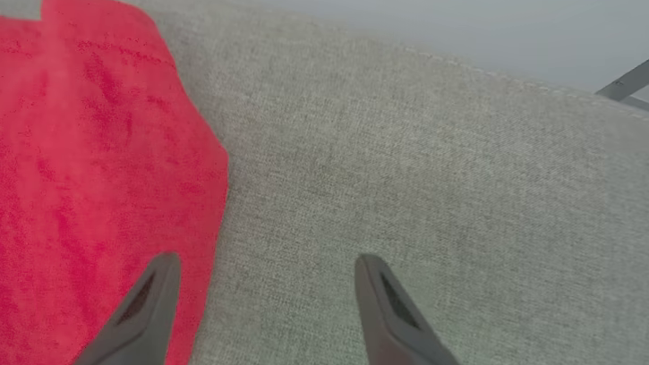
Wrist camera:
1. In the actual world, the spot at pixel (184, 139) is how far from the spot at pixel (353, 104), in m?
0.071 m
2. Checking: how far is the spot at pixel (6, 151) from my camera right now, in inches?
6.1 in
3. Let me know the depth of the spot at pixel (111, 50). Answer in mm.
171 mm
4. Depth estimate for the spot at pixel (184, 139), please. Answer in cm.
16.7 cm
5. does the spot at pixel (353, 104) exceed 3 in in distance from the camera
yes
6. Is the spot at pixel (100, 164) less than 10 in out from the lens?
yes
